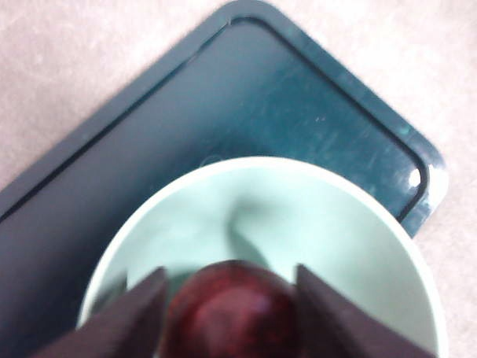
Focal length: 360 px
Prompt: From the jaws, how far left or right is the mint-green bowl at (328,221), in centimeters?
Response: right by 3.7

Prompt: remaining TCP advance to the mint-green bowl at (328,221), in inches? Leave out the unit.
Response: 0.9

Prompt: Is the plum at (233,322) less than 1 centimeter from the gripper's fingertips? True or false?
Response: False.

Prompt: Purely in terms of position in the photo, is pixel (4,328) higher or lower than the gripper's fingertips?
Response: Lower.

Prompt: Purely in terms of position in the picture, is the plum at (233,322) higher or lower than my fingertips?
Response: Lower.

